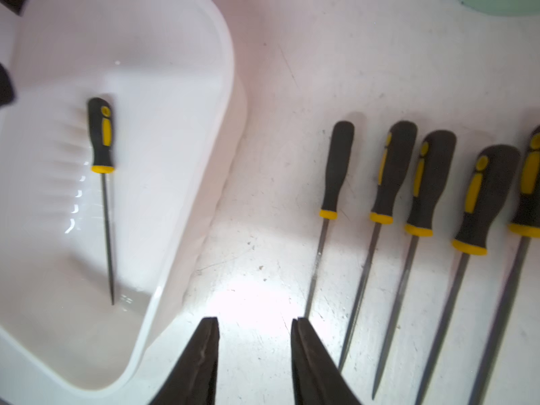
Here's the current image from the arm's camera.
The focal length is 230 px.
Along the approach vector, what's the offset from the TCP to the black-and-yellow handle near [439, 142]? Estimated 7.7 centimeters.
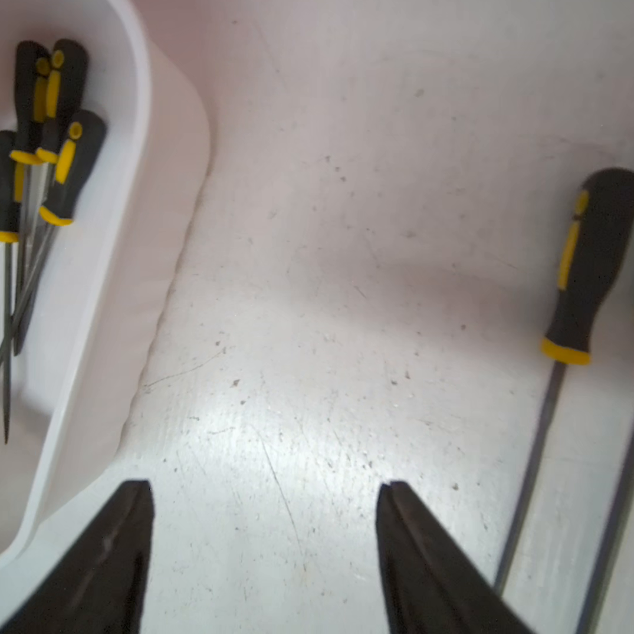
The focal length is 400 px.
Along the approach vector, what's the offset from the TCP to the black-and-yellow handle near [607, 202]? Estimated 6.7 centimeters.
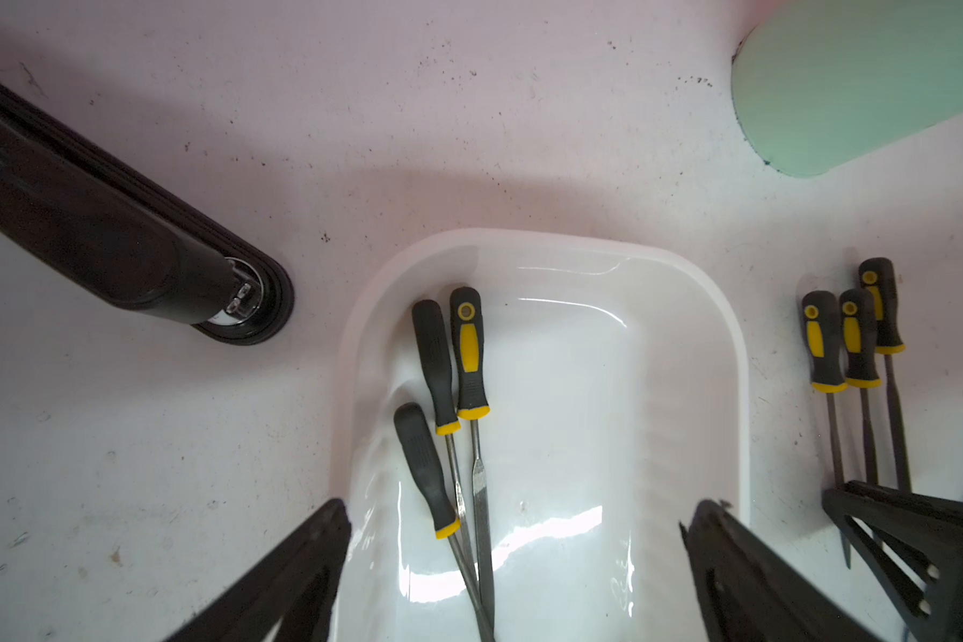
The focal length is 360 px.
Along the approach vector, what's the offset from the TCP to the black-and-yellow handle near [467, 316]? Estimated 9.7 centimeters.
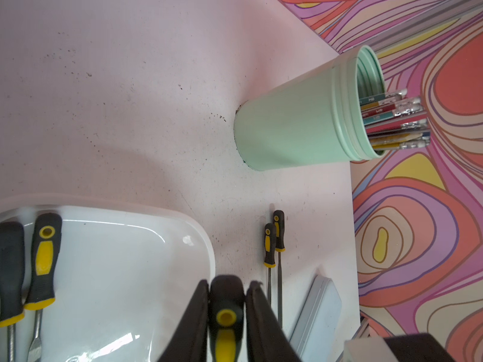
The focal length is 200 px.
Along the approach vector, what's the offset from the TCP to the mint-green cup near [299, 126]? Estimated 15.1 centimeters.
